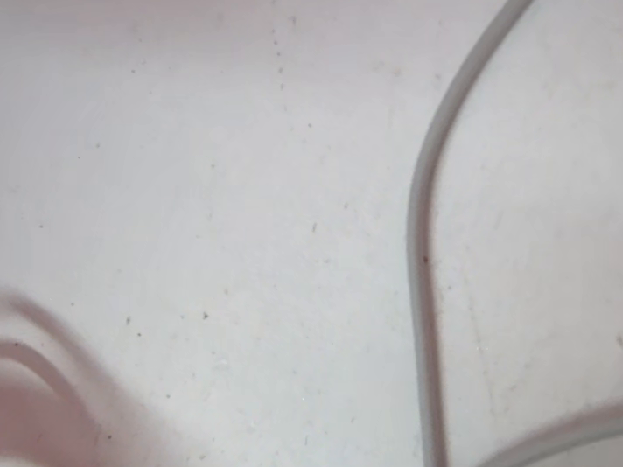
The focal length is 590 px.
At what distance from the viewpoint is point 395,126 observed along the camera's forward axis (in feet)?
0.494

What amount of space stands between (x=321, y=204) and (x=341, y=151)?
0.014 metres

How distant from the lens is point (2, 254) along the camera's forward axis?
0.257 metres

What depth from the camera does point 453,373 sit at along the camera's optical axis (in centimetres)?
12.3

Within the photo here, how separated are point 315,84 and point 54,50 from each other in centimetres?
14.8

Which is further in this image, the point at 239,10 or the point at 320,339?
the point at 239,10

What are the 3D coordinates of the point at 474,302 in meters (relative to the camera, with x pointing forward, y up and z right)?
(0.125, -0.014, 0.035)

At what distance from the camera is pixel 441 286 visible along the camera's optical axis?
131mm

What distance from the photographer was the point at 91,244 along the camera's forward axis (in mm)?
219

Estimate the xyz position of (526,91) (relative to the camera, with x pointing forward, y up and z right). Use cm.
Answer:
(13.2, 2.8, 4.7)

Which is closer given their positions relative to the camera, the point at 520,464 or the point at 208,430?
the point at 520,464

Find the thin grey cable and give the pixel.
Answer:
(419, 232)

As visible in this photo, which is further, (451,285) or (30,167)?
(30,167)

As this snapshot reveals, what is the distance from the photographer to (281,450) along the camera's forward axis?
0.145m

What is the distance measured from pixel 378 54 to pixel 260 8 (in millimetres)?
51

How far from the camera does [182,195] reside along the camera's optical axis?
19.5cm

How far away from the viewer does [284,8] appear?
18.6cm

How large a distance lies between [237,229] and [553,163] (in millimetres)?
90
